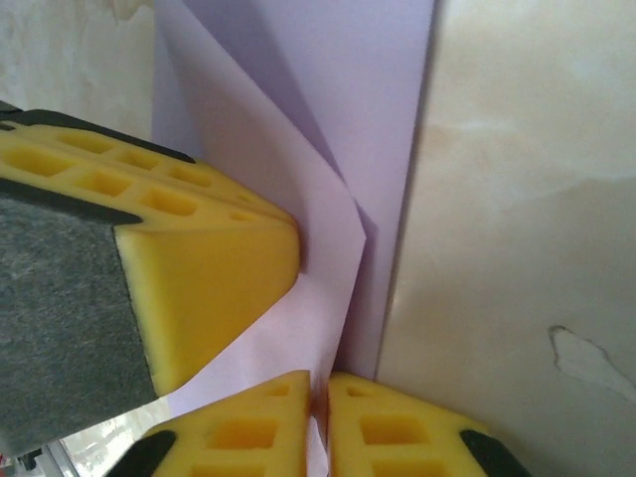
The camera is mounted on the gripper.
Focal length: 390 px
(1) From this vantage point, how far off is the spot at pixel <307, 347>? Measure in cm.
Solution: 9.6
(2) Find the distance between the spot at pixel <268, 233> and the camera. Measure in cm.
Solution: 8.1
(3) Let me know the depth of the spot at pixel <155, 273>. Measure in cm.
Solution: 6.4
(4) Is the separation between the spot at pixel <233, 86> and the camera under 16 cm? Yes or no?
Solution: yes
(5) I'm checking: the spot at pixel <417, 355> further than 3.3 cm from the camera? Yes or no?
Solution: yes
